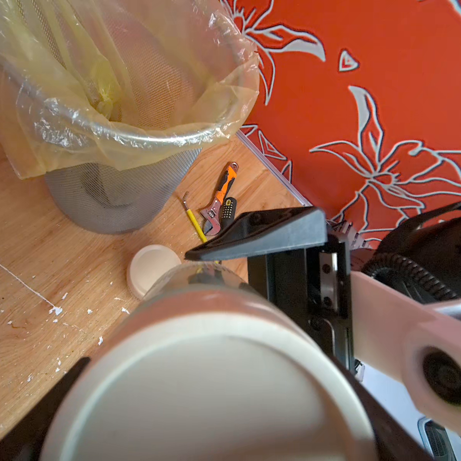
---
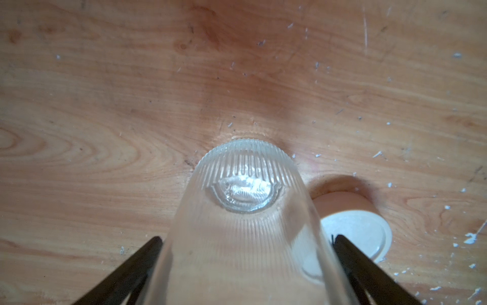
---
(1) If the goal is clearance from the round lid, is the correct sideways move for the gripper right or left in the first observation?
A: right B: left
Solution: A
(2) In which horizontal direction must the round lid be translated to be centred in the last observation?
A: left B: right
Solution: A
